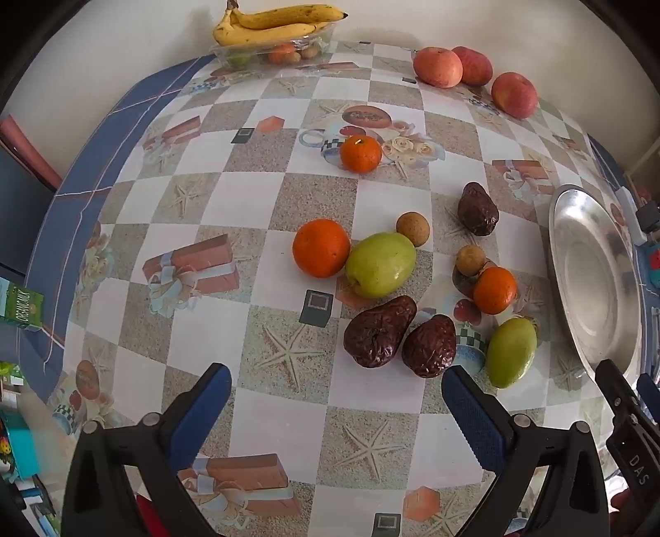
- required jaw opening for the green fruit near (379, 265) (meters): 0.05
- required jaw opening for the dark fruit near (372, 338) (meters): 0.03
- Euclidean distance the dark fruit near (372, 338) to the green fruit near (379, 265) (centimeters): 4
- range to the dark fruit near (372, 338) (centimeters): 14
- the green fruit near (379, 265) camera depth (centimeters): 15
